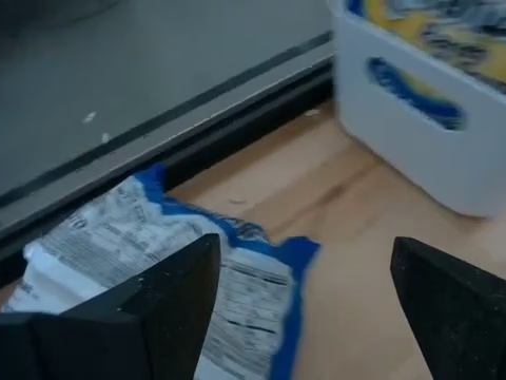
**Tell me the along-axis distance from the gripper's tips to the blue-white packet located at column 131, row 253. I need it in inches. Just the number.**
1.3

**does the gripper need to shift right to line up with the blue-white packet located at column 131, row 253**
Nope

